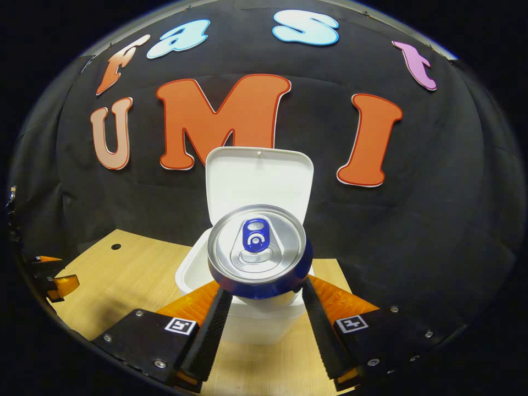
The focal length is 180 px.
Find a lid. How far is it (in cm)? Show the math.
Location: (256, 175)
Edges: (206, 185), (311, 185)
Size in the image = 311 - 206 = 105 px
Actual size: about 19.1 cm
Depth = focal length * actual size / size in the image = 180 * 19.1 / 105 = 32.7 cm
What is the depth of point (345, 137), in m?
0.38
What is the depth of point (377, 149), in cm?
37.8
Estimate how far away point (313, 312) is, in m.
0.09
